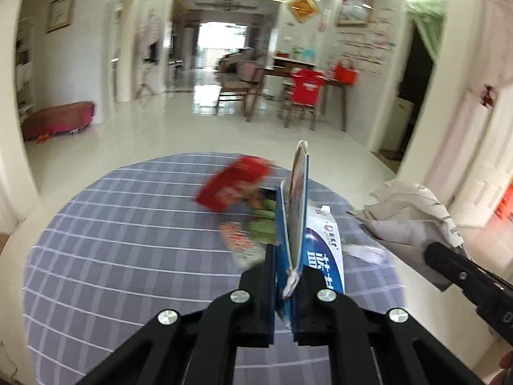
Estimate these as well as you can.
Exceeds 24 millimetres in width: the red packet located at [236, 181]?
Yes
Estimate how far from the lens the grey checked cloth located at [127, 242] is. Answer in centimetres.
Approx. 27.1 centimetres
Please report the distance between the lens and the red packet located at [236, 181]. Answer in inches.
Approx. 12.3 inches
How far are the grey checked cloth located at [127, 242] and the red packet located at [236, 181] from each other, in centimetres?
Approx. 18.3 centimetres
